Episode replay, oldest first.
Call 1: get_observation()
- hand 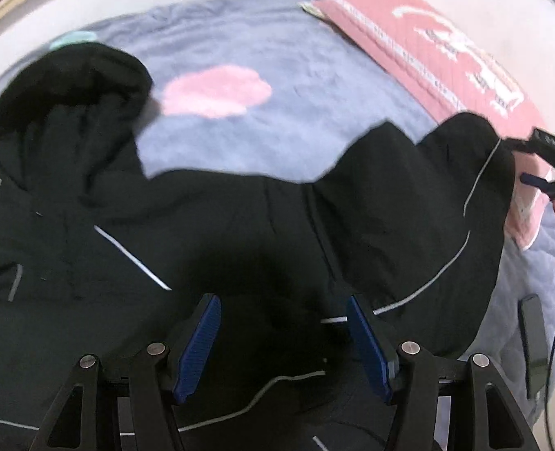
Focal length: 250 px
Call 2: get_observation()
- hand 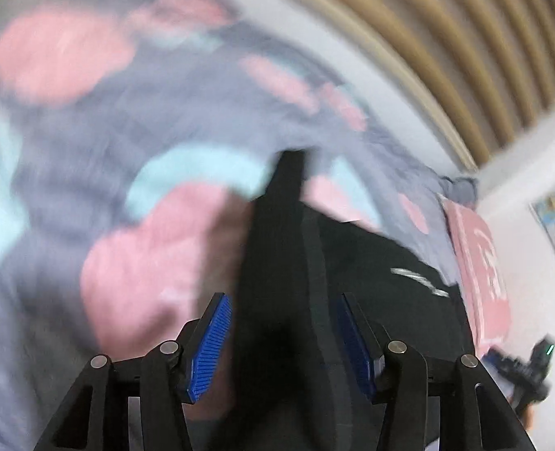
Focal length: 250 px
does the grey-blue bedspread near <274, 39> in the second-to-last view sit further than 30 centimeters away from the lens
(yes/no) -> Yes.
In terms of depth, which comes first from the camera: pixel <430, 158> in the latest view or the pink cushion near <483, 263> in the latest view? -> The pink cushion near <483, 263> in the latest view.
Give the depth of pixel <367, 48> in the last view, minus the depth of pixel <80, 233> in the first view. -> 56.0 centimeters.
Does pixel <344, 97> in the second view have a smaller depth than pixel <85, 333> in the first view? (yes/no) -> No.
